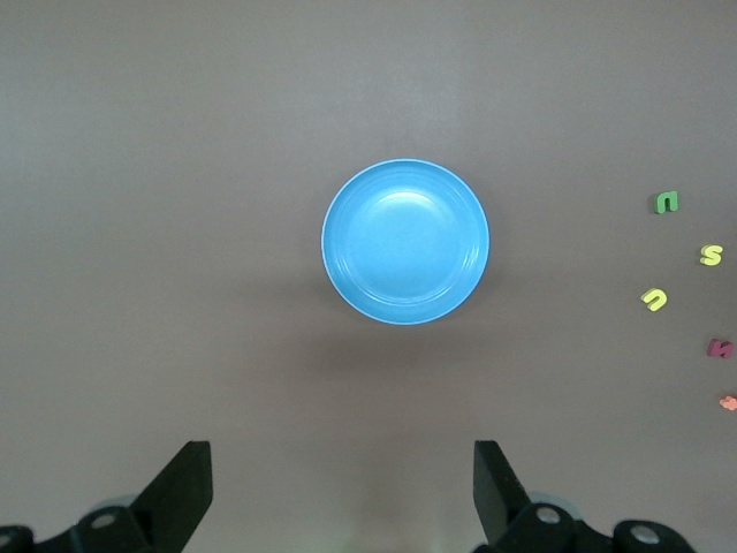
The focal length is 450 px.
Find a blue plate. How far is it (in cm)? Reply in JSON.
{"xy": [405, 229], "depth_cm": 54.3}
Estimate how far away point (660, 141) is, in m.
0.511
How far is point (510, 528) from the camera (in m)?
0.105
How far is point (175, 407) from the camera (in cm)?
61.4
